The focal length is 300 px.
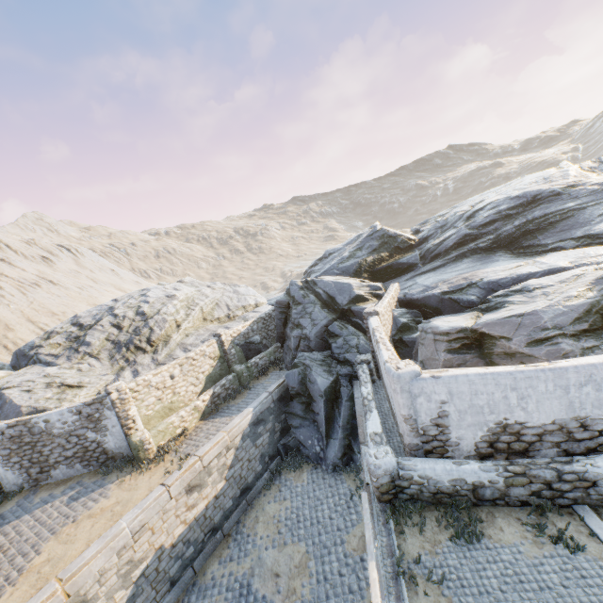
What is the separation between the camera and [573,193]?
16.6m

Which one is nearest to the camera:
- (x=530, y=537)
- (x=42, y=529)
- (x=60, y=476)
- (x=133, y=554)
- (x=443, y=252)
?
(x=530, y=537)

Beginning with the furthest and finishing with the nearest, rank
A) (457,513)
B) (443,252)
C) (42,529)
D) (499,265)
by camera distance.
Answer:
(443,252) > (499,265) > (42,529) > (457,513)

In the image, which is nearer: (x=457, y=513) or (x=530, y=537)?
(x=530, y=537)

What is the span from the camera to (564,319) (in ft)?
29.0

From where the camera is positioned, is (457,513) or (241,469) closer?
(457,513)

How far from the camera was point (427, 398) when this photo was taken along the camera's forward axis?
281 inches

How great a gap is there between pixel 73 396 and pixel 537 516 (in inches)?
735

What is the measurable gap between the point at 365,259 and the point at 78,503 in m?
19.3

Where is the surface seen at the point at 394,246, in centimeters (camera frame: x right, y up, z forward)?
(695, 412, 2256)

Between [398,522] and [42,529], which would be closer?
[398,522]

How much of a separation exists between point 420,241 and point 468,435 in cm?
1840

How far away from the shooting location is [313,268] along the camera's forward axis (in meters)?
26.9

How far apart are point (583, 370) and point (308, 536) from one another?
10113mm

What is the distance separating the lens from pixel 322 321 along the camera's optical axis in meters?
16.2

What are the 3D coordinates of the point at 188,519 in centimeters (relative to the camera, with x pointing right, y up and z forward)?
(-403, -781, 1079)

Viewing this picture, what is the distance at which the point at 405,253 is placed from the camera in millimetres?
22094

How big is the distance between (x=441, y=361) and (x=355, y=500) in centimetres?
638

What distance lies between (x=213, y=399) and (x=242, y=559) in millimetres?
6661

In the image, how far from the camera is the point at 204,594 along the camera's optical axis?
9.88 m

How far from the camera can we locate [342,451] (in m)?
13.5

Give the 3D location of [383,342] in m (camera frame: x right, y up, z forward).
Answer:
(2.75, -1.37, 10.05)

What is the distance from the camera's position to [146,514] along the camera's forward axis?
9.58 meters
